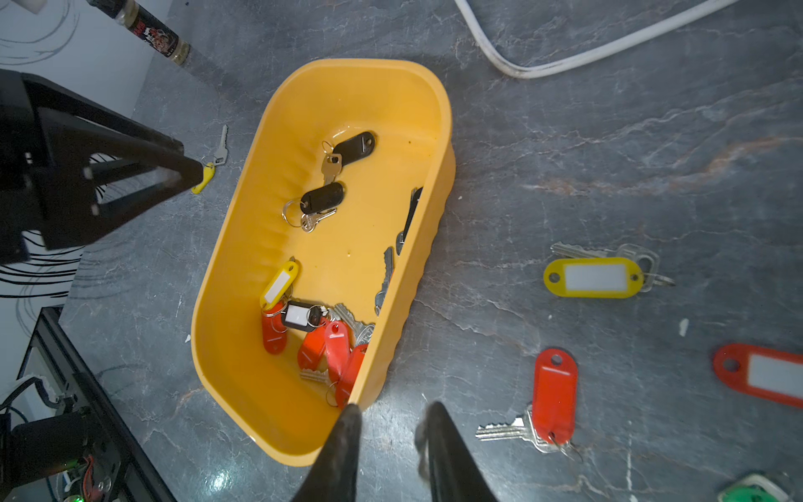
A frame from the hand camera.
Question: The yellow-tagged key seen at x=575, y=277 is the goal: which vertical direction on screen gets the silver key seen at x=221, y=154 there?
Answer: Down.

Question: Which lateral direction should the silver key seen at x=221, y=154 be displaced in so that it is horizontally centred in the frame, the camera remaining stationary?
Answer: Right.

Question: If the yellow-tagged key seen at x=575, y=277 is the reference, is the silver key seen at x=221, y=154 farther from the camera or closer?
Answer: Farther.

